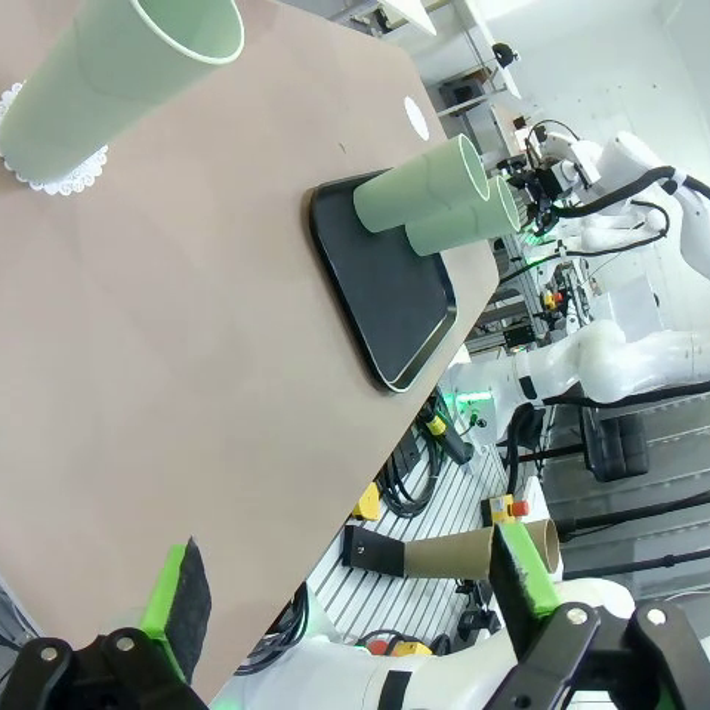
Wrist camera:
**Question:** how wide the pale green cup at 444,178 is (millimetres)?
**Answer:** 66 millimetres

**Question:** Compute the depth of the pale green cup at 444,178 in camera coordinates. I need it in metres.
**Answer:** 0.580 metres

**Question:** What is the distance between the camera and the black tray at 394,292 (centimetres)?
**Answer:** 70.4 centimetres

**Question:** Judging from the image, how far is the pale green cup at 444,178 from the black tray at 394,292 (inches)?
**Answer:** 7.0 inches

